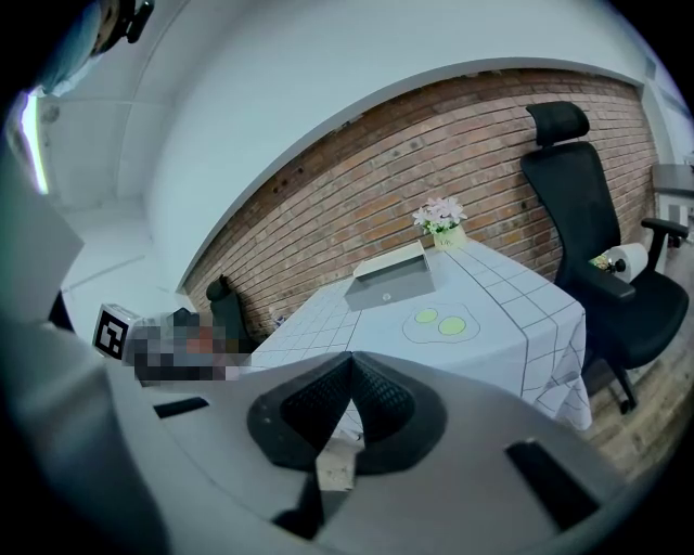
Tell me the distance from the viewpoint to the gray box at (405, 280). Looking through the camera, the gray box at (405, 280) is about 38.4 cm away.
